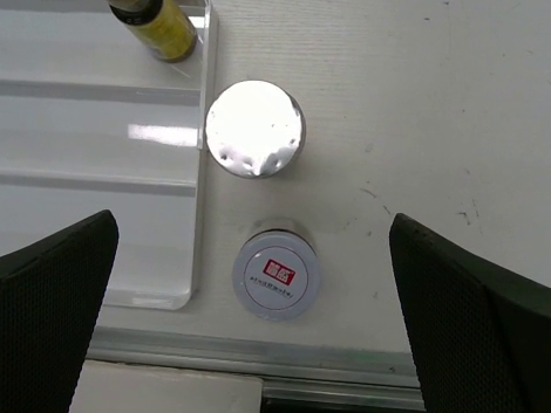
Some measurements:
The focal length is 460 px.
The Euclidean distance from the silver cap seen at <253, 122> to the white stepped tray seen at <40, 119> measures 0.252 m.
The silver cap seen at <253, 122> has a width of 0.055 m.
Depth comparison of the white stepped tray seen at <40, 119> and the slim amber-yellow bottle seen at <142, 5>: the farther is the white stepped tray.
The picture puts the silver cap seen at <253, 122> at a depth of 0.261 m.
